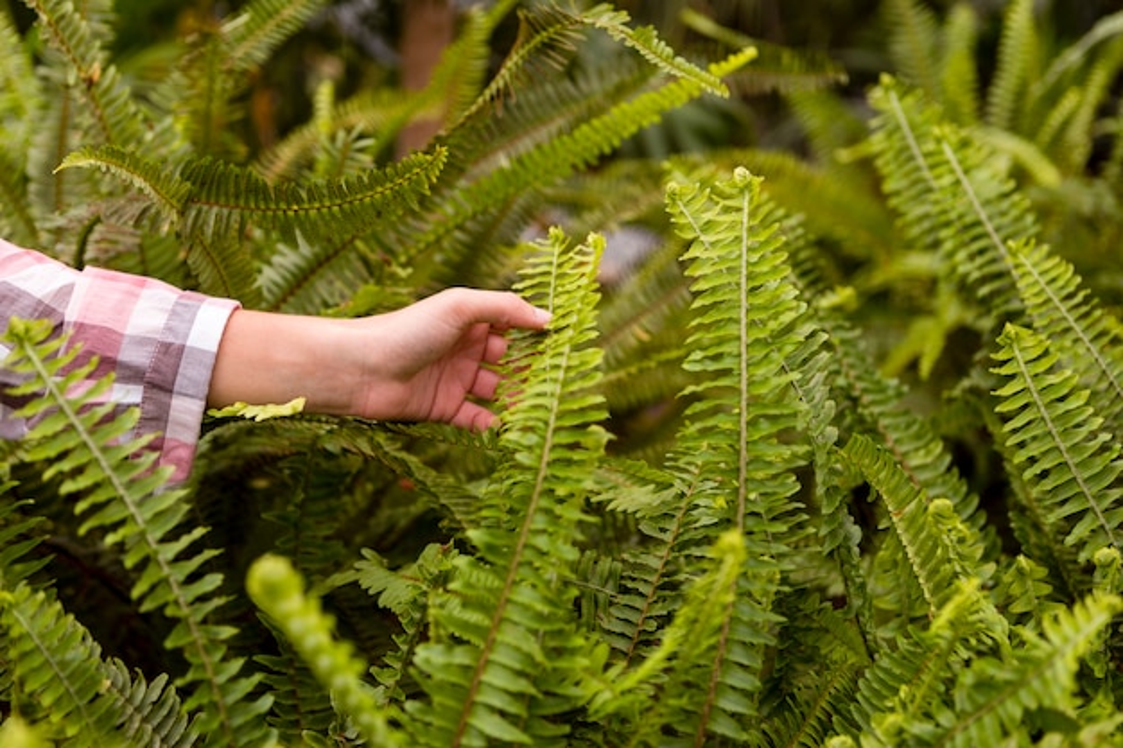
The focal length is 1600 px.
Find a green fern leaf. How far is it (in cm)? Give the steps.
Pixel: (736, 433)
Edge pixels: (736, 734), (741, 169)
Span in pixels = √((741 - 736)² + (734 - 169)²) = 565 px
Real span ≈ 34.0 cm
Depth = focal length · real span / span in pixels = 1600 · 34.0 / 565 = 96.3 cm
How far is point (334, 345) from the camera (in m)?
1.04
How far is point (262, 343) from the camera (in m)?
1.03
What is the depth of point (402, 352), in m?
1.06
